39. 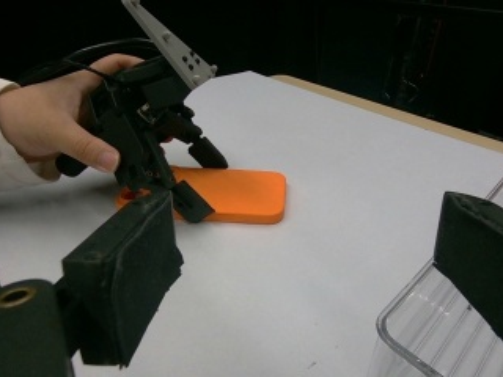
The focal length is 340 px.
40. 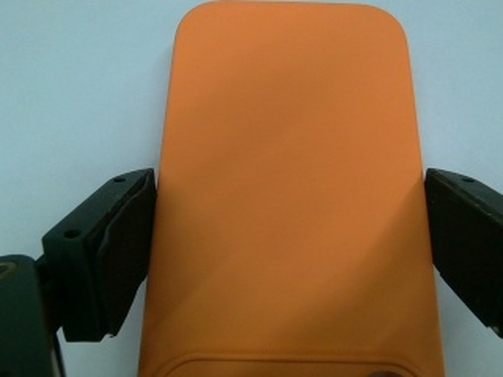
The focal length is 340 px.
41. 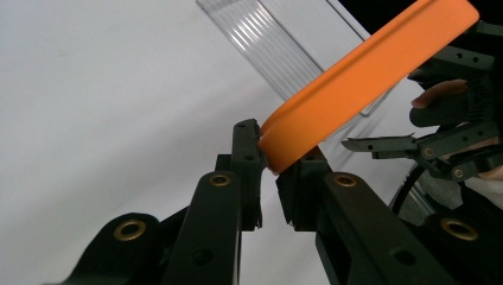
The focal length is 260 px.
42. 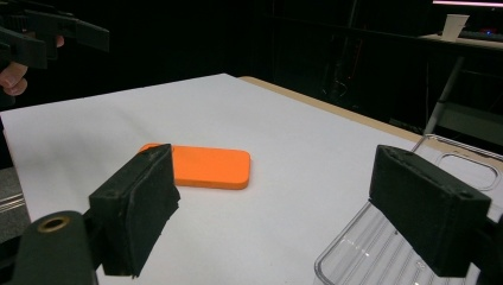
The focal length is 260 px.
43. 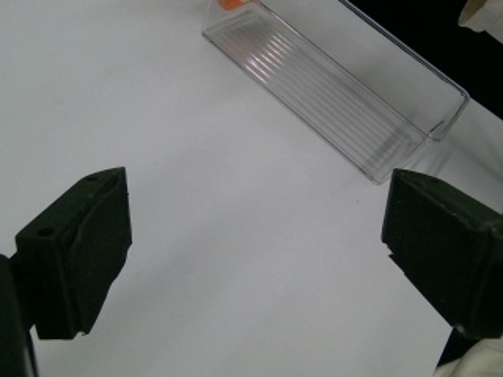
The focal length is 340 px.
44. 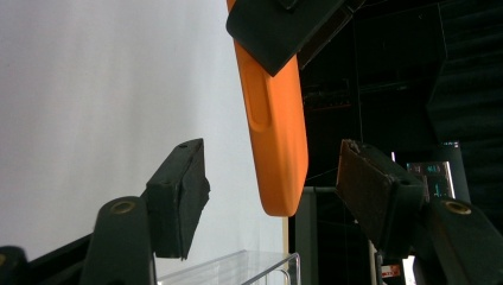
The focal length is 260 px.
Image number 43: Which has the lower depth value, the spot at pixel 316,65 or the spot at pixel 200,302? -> The spot at pixel 200,302.
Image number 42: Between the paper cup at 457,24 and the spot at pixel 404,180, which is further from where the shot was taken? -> The paper cup at 457,24.
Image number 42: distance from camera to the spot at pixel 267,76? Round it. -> 71 in.
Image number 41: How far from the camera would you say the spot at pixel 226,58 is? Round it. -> 13 in.
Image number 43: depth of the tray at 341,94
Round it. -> 15 in.
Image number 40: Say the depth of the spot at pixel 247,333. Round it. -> 3 in.
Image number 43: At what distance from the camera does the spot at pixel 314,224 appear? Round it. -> 12 in.
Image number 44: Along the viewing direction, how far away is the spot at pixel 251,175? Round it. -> 15 in.
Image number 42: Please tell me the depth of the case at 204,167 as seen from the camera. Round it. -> 13 in.
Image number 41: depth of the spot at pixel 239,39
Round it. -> 13 in.
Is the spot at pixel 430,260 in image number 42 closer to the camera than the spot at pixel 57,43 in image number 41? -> Yep.
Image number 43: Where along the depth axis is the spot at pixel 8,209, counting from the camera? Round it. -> 9 in.
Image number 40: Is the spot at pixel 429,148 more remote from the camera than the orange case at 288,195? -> Yep.
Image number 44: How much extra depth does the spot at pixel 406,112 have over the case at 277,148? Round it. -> 67 in.
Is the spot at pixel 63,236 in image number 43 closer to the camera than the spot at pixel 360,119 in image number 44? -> Yep.
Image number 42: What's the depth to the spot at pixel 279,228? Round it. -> 10 in.
